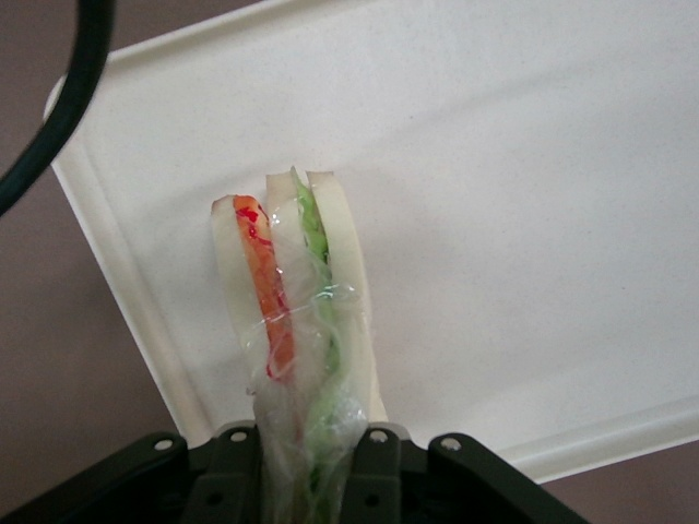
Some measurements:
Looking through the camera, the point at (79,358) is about 219 mm away.
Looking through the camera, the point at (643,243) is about 212 mm away.
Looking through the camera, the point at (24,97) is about 187 mm away.
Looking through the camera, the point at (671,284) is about 218 mm away.
